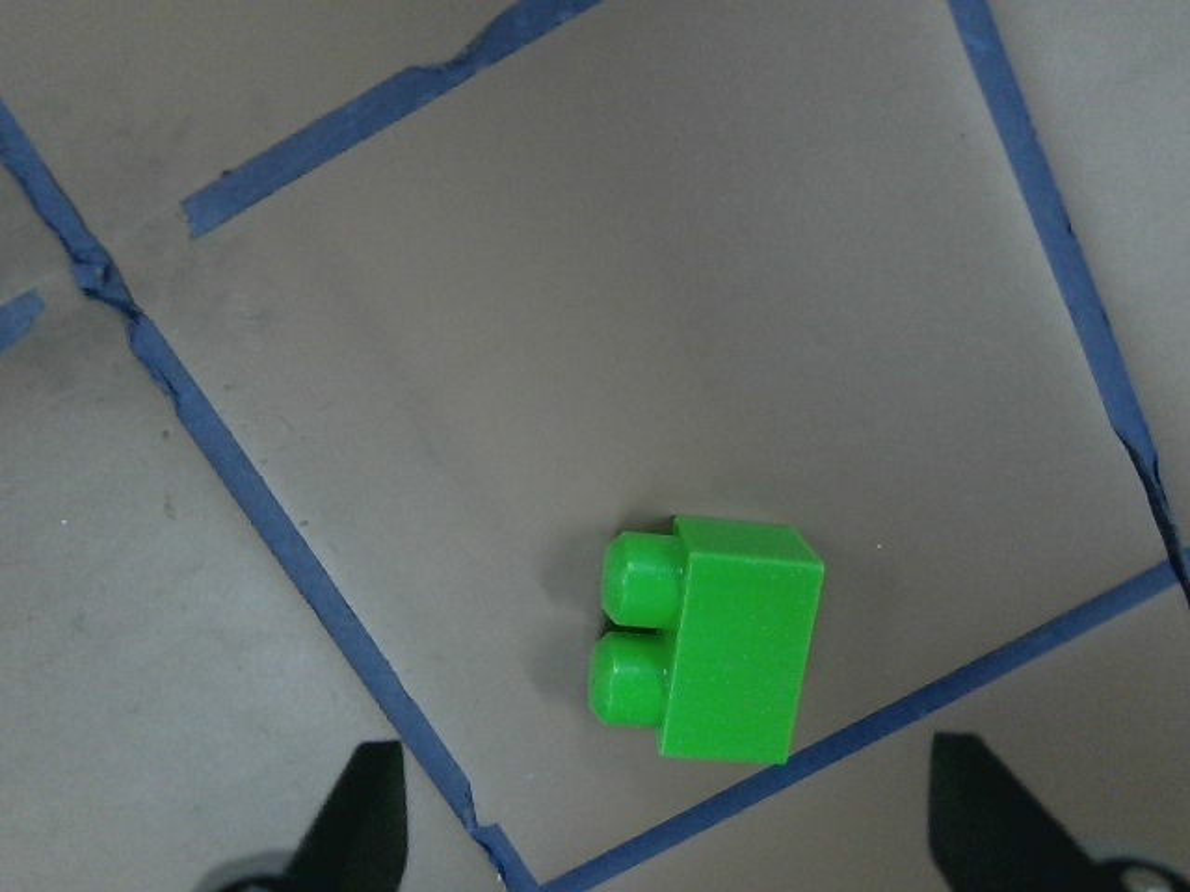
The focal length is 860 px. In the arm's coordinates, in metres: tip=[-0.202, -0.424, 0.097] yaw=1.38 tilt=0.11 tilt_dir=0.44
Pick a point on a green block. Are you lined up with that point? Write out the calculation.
Green block: pixel (713, 603)
Spot straight below the gripper: (624, 600)
Offset right in the image ≈ 0.023 m
Offset up in the image ≈ 0.000 m
Image right, in the arm's axes = (cos(yaw), sin(yaw)) = (cos(1.38), sin(1.38)) = (0.190, 0.982)
Image up, in the arm's axes = (-sin(yaw), cos(yaw)) = (-0.982, 0.190)
Move = offset right · image right + offset up · image up = 0.023 · (0.190, 0.982) + 0.000 · (-0.982, 0.190) = (0.004, 0.023) m
New position = tip + move = (-0.202, -0.424) + (0.004, 0.023) = (-0.198, -0.401) m
Distance to move = √(0.004² + 0.023²) = 0.023 m
Lined up (within 0.02 m)? 0.023 ≥ 0.02, so no
